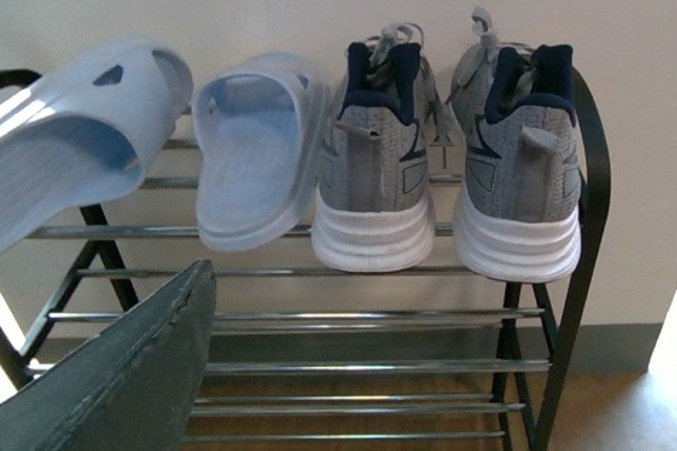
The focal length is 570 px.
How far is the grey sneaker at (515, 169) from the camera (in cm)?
34.5
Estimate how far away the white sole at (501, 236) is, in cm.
34.5
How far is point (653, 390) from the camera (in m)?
0.908
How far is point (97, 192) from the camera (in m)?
0.387
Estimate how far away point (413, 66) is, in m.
0.342
